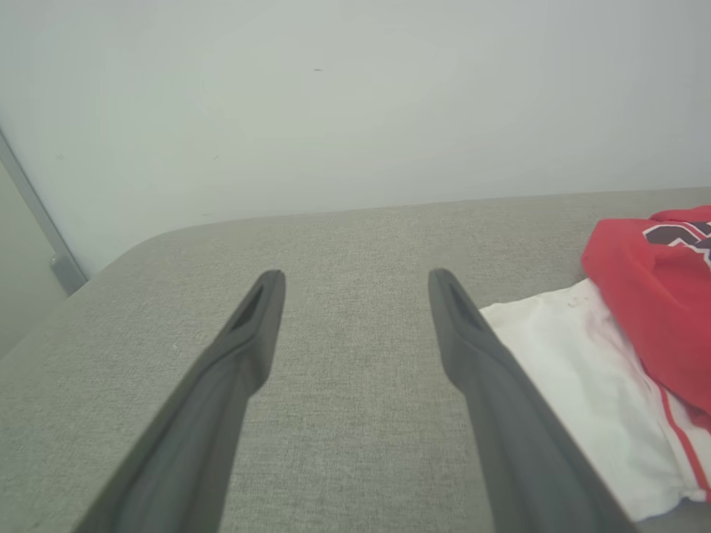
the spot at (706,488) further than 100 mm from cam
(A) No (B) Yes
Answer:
(B) Yes
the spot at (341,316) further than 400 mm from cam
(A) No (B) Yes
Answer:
(A) No
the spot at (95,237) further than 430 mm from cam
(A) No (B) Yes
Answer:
(B) Yes
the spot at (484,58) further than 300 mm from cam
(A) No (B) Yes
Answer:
(B) Yes
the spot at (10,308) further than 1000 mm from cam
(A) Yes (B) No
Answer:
(B) No
